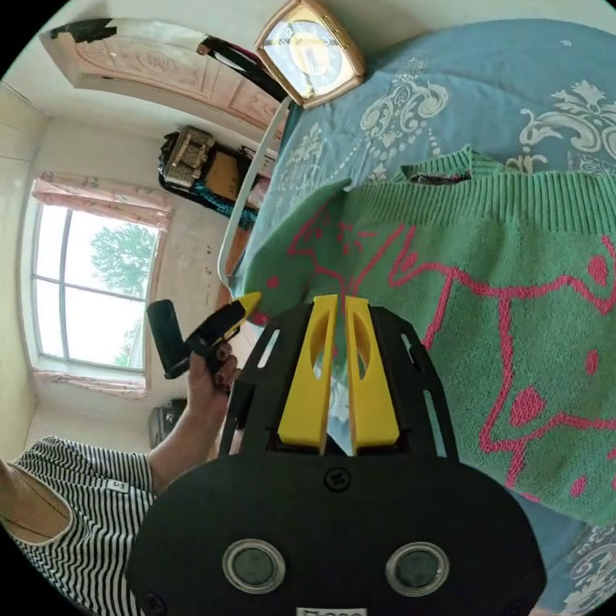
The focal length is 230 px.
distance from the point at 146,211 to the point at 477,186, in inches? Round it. 142 in
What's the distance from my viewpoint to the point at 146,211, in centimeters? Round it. 255 cm
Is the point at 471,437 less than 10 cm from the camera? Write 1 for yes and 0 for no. 0
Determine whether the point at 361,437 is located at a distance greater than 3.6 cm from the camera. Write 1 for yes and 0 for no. 1
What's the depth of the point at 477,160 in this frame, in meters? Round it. 0.22 m
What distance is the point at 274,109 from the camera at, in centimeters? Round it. 131 cm
